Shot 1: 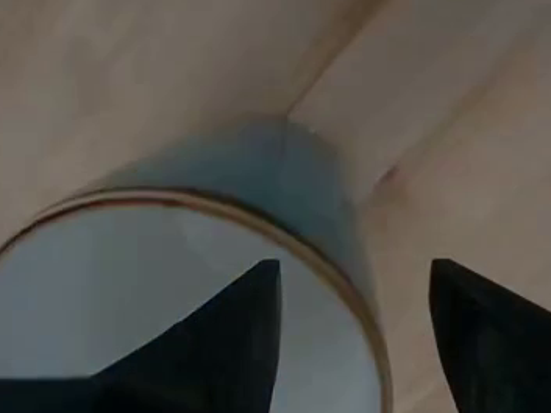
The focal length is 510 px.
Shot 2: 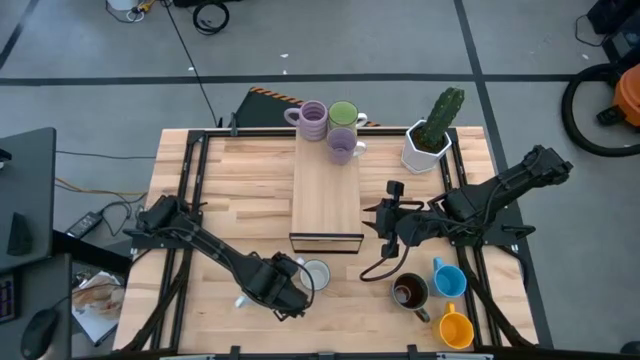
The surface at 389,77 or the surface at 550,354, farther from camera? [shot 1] surface at 389,77
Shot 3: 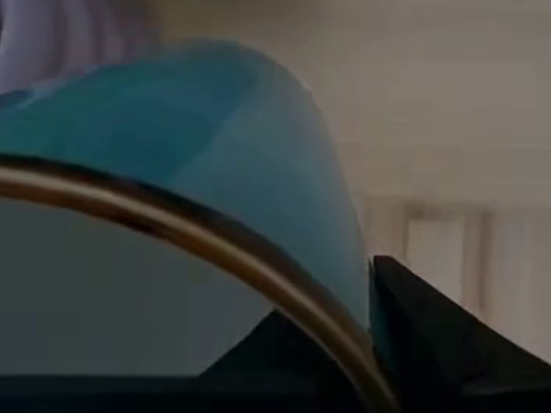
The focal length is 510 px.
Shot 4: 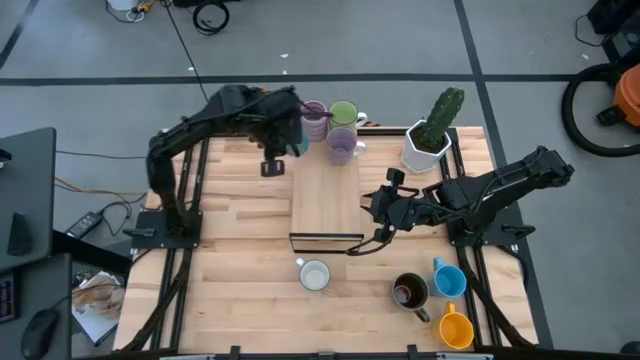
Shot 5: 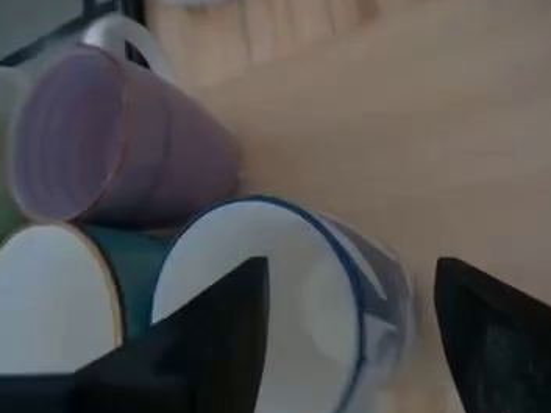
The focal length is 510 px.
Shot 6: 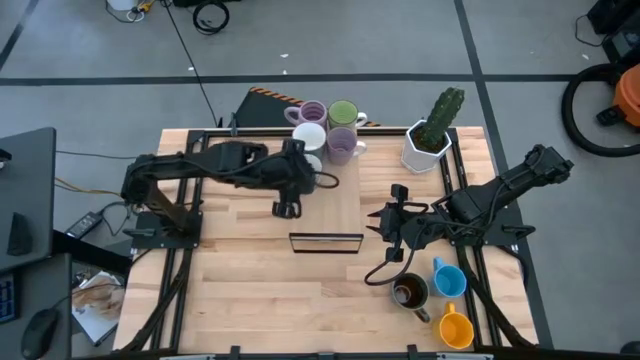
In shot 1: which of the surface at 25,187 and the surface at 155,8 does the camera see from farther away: surface at 25,187
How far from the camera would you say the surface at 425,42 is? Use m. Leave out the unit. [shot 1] 0.193
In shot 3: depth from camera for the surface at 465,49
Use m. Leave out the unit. 0.230
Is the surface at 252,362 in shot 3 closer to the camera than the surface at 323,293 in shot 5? Yes
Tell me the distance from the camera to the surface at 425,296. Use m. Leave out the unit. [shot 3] 0.083
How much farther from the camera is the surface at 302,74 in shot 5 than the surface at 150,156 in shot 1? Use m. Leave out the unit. 0.064
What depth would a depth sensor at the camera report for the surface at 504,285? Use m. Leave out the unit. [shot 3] 0.237
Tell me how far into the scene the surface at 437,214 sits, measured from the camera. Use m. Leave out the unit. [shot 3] 0.240
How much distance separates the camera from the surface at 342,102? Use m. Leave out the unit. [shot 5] 0.276
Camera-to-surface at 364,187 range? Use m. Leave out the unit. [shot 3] 0.245
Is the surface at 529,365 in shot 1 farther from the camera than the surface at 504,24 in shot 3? No
